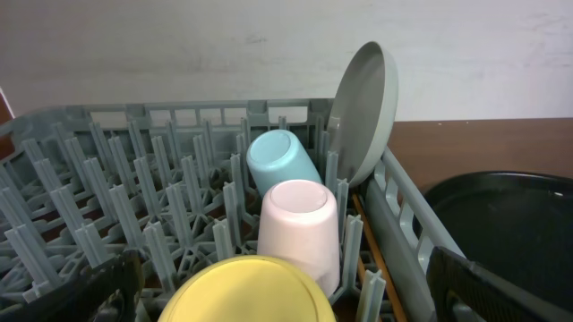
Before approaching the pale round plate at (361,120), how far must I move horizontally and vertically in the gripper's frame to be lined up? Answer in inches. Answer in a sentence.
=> The sideways and vertical offset from the gripper's axis to the pale round plate at (361,120) is 3.9 inches right and 1.9 inches down.
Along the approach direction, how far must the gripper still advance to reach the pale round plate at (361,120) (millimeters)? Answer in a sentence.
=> Measured along the approach axis, the fingertips are short of the pale round plate at (361,120) by 301 millimeters.
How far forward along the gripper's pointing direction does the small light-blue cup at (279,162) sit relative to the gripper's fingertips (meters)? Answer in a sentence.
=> The remaining forward travel before the fingers are even with the small light-blue cup at (279,162) is 0.184 meters.
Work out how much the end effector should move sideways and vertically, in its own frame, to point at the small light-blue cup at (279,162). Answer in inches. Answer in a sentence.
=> The sideways and vertical offset from the gripper's axis to the small light-blue cup at (279,162) is 0.3 inches left and 2.1 inches down.
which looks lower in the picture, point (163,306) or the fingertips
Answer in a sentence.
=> Point (163,306) is lower in the picture.
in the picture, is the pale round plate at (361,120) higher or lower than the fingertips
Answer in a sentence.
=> The pale round plate at (361,120) is higher in the picture.
